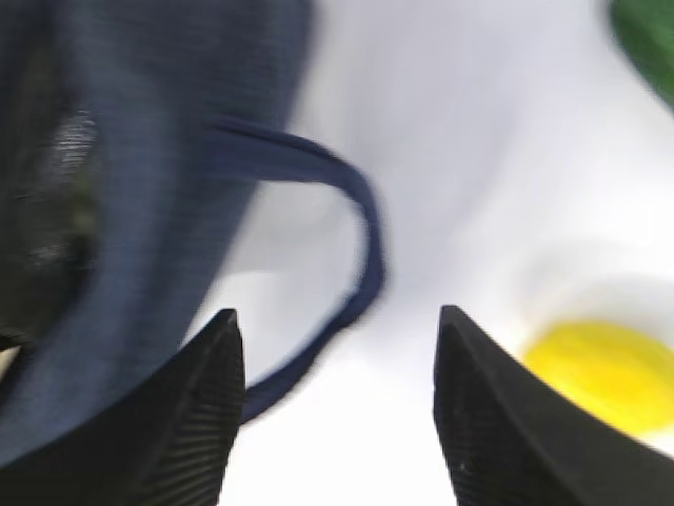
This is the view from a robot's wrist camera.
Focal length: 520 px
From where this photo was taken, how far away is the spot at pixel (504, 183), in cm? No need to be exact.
28cm
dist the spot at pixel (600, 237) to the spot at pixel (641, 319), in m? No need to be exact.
0.04m
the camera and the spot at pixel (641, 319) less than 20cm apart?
No
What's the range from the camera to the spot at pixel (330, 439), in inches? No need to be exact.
13in
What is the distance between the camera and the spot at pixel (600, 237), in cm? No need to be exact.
25cm
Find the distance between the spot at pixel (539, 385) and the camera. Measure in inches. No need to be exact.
3in
